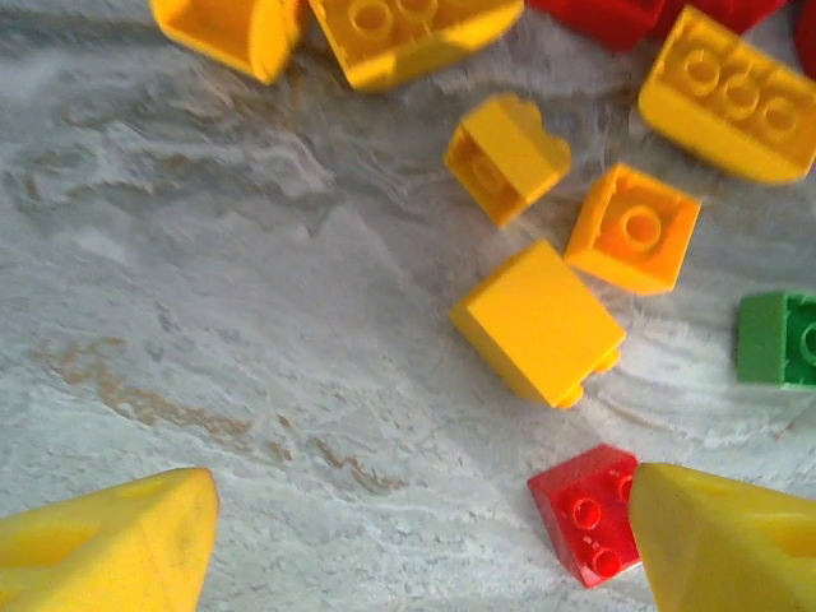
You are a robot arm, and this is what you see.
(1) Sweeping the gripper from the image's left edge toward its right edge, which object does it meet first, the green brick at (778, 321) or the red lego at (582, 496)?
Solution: The red lego
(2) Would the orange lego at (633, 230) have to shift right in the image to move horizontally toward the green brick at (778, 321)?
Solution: Yes
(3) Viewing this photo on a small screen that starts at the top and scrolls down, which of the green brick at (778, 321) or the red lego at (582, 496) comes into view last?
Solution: The red lego
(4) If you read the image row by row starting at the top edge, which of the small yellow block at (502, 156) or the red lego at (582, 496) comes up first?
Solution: The small yellow block
